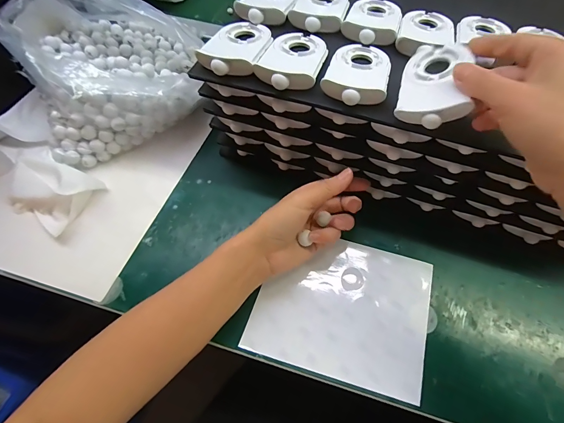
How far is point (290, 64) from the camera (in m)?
0.299
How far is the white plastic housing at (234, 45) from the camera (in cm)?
31.4
